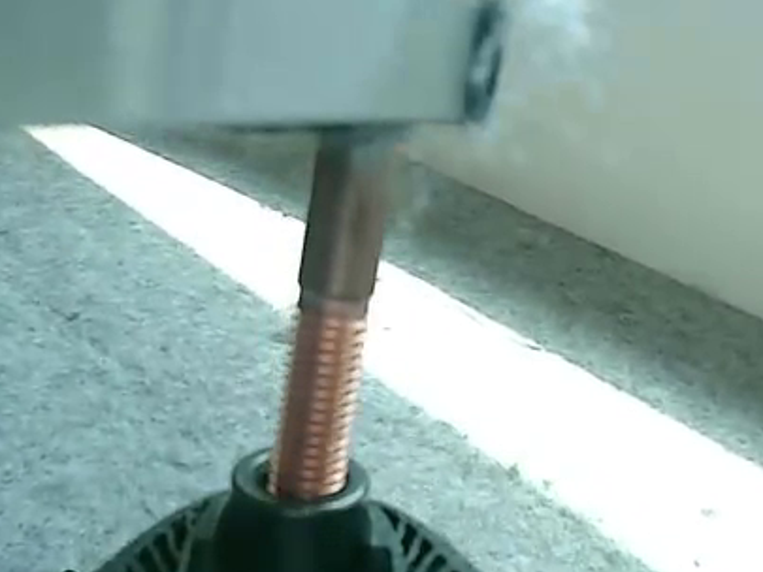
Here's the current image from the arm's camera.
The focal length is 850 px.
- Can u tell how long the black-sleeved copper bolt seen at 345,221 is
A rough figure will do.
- 4 cm.
